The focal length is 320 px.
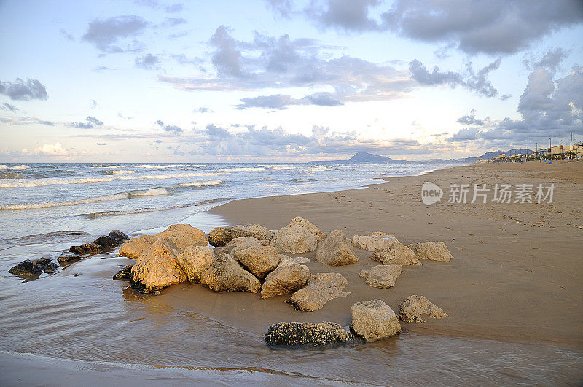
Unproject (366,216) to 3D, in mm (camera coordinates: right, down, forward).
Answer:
(2084, 624, 8977)

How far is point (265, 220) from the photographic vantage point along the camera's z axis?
920cm

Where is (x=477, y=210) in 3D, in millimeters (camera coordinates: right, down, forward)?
(5248, 493, 9156)

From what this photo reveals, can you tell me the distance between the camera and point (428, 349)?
9.07 feet

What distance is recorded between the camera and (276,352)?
278 cm

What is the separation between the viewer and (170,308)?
12.4ft

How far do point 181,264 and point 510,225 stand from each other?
6.86 metres

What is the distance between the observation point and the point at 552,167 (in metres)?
32.2

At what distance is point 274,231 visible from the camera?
6.75m

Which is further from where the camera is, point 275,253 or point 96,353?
point 275,253

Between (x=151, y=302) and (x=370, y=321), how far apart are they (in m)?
2.63

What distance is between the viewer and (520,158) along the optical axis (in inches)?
3039

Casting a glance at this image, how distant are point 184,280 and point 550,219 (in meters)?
8.12

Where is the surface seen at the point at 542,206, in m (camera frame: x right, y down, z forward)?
(7.23, 0.38, 9.35)

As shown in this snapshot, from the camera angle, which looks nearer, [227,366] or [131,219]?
[227,366]

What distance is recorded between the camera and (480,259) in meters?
4.97

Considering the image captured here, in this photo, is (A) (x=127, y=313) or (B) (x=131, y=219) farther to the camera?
(B) (x=131, y=219)

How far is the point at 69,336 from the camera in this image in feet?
10.2

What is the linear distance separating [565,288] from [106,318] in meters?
5.24

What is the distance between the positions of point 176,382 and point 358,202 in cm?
1022

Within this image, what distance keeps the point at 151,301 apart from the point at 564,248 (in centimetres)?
626

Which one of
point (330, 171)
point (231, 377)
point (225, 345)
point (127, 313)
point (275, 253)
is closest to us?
point (231, 377)

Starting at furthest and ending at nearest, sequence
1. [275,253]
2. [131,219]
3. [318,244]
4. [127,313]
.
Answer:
[131,219] → [318,244] → [275,253] → [127,313]
